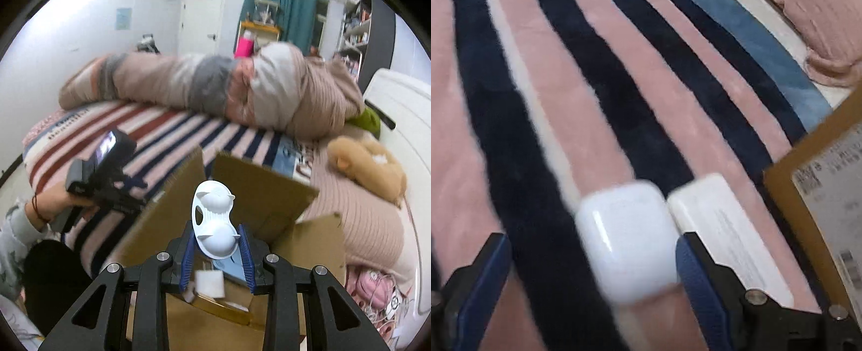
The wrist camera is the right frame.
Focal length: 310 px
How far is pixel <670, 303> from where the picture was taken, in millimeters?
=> 134 millimeters
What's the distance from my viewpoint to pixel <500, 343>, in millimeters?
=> 101 millimeters
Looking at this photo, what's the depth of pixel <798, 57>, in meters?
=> 0.281 meters
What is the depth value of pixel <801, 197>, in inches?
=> 6.2 inches
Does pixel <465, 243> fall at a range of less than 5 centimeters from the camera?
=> No
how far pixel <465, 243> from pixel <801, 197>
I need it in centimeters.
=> 17.3 centimeters
